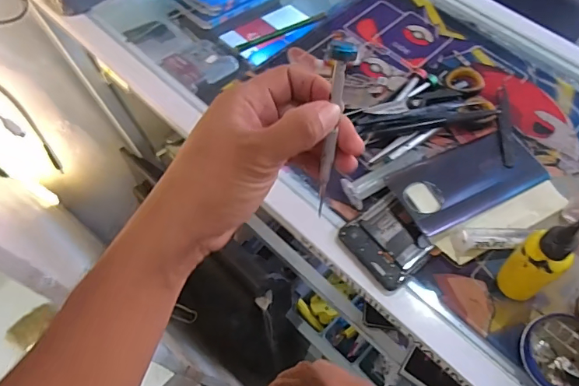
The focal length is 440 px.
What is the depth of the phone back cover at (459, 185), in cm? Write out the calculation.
Endpoints: (405, 209), (528, 149)
Physical span ≈ 13.4 cm
Span in the image = √((528 - 405)² + (209 - 149)²) = 137 px
Distance from the camera = focal length · physical span / span in the image = 440 · 13.4 / 137 = 43.0 cm
